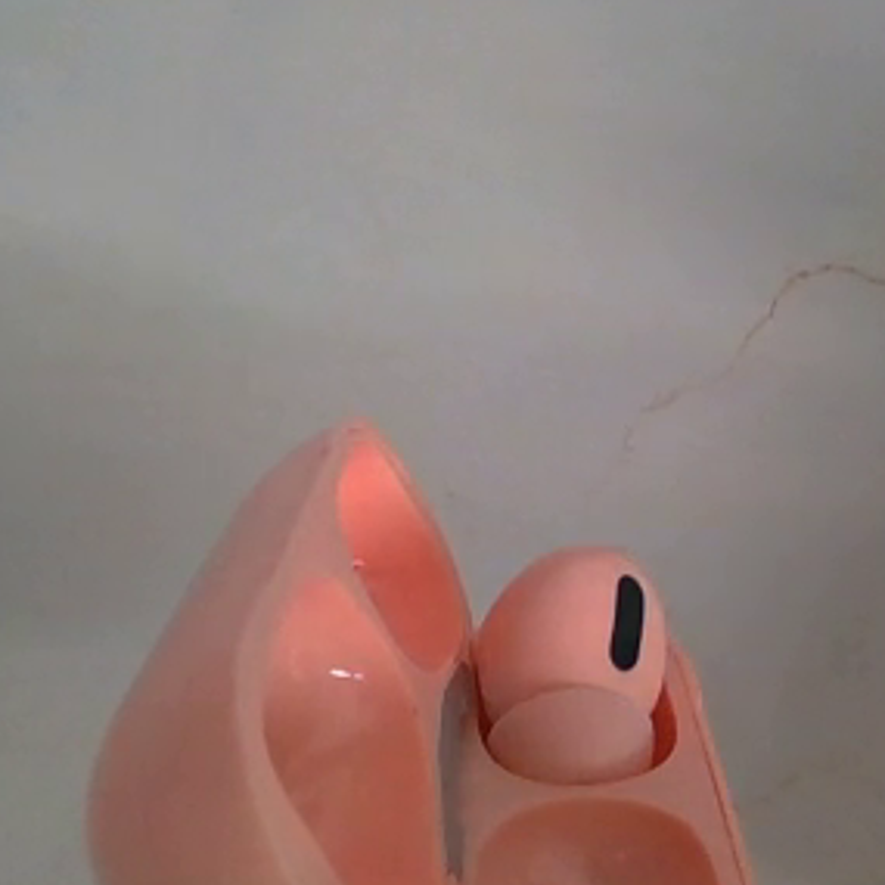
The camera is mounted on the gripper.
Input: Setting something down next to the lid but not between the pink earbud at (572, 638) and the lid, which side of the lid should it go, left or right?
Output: left
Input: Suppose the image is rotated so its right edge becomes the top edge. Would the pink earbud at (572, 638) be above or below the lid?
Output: above
